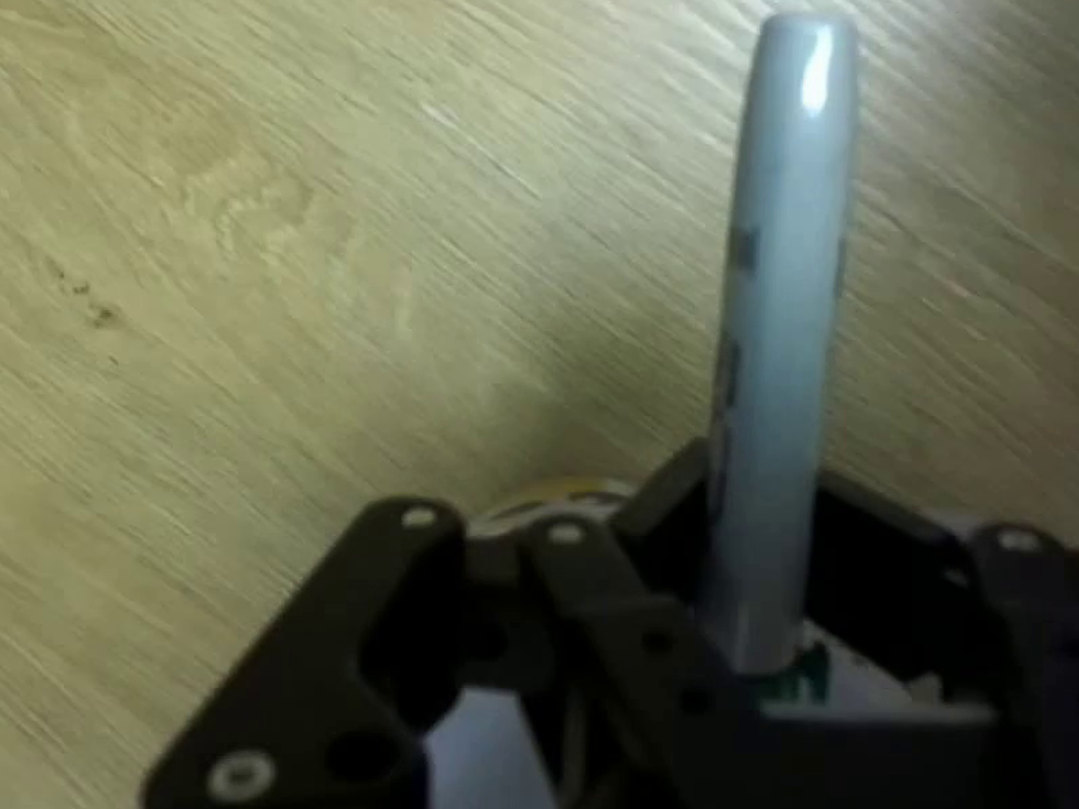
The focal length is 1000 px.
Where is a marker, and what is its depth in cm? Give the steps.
Location: (788, 260)
Endpoints: (719, 338), (830, 350)
Apparent size = sqrt((830 - 719)**2 + (350 - 338)**2) = 112 px
Physical size ~ 1.4 cm
Distance from the camera = focal length * physical size / apparent size = 1000 * 1.4 / 112 = 12.5 cm
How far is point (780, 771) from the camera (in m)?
0.080
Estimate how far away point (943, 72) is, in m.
0.258
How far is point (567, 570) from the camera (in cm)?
11.7
